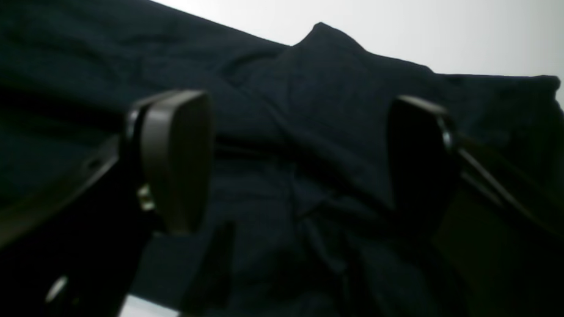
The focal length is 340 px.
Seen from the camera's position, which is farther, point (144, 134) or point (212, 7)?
point (212, 7)

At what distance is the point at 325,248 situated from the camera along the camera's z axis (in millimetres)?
214

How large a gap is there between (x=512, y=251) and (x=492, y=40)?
13.15 inches

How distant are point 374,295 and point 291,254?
0.056 meters

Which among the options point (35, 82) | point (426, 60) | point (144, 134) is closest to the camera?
point (144, 134)

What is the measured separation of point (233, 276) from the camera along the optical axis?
201 millimetres

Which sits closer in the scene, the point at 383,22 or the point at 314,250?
the point at 314,250

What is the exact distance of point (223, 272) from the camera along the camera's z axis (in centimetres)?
20.0

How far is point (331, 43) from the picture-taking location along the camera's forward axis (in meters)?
0.267

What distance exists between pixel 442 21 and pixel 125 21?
0.934ft

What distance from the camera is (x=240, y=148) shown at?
230 mm

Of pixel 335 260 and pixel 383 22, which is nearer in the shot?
pixel 335 260

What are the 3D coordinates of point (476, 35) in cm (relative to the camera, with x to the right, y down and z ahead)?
(19.3, -12.2, 31.7)

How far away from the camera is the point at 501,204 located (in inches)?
2.48

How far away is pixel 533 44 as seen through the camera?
1.069ft

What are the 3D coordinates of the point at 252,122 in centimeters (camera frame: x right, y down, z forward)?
(-2.0, -2.5, 22.8)

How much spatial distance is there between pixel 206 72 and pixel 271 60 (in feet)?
0.166

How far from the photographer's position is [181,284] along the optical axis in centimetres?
20.0

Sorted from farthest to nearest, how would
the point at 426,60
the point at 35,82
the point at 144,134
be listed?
the point at 426,60, the point at 35,82, the point at 144,134

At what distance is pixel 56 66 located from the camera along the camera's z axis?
0.725 feet

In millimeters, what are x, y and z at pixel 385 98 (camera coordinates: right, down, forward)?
(80, -47, 253)

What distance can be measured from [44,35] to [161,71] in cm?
7.9

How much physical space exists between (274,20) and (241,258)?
0.634 ft
